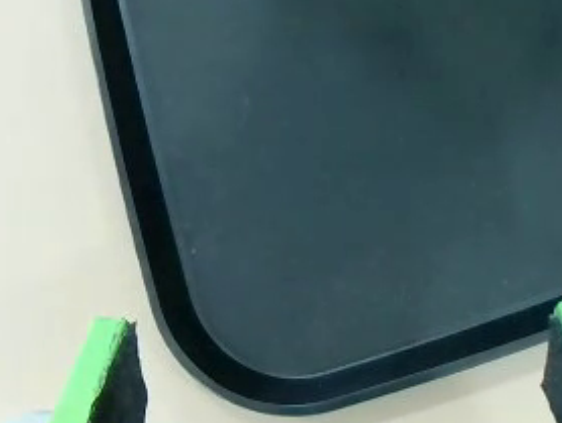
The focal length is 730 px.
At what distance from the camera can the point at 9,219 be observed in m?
0.329

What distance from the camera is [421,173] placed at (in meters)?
0.297

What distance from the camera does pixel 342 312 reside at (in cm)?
29.5

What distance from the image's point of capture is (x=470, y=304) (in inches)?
11.33

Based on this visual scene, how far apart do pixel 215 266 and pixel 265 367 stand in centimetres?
4.7

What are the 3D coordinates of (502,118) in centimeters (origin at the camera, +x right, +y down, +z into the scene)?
(9.2, -3.8, 29.5)

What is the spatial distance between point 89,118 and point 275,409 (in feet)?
0.507

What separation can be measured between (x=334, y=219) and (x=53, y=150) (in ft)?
0.442

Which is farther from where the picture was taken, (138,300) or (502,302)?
(138,300)

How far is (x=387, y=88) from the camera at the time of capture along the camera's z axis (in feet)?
0.998

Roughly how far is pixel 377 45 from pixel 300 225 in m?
0.084

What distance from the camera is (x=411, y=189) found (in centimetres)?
29.7

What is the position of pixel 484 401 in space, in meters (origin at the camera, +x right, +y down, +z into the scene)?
(0.081, 0.079, 0.286)

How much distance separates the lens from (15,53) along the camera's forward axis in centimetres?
34.0

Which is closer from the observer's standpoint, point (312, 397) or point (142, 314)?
point (312, 397)

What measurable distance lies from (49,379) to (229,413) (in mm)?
84

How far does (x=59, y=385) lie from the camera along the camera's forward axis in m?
0.316

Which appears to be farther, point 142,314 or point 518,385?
point 142,314

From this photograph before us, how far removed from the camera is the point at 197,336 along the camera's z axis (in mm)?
298

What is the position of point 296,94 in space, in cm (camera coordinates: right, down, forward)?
(0.6, -5.0, 31.0)

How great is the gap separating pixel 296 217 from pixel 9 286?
138 mm
